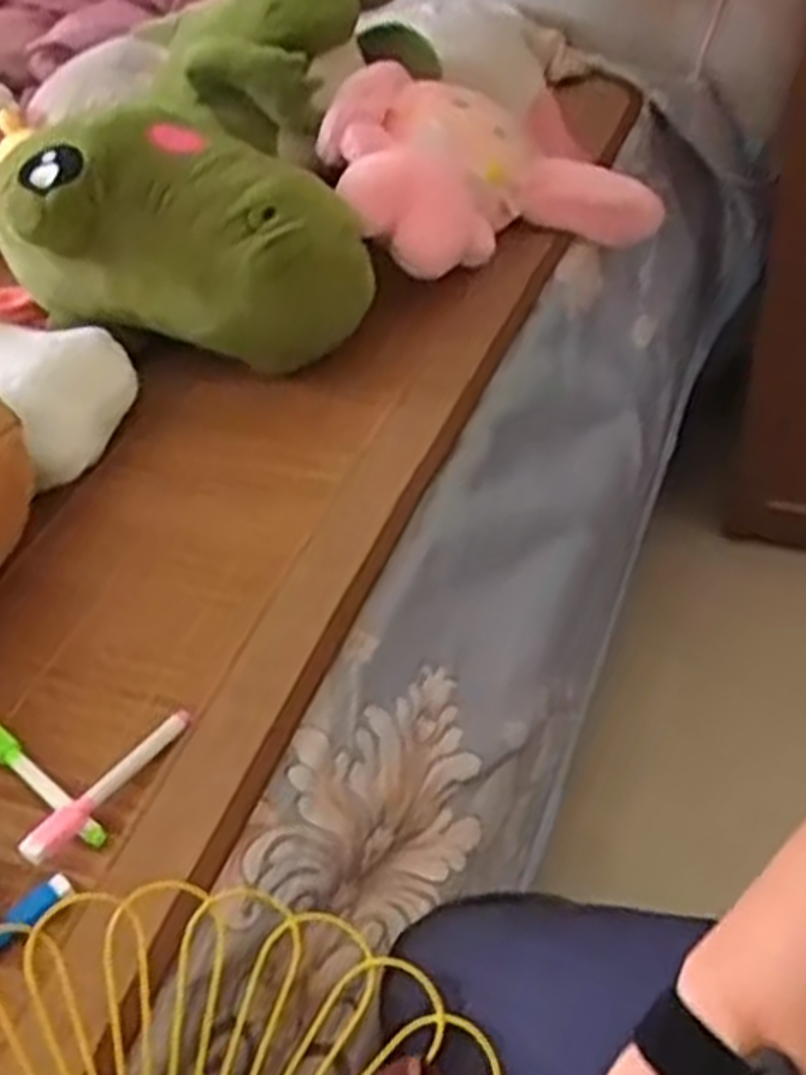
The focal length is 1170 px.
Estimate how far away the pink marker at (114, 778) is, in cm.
60.5
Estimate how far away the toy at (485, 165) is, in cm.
95.0
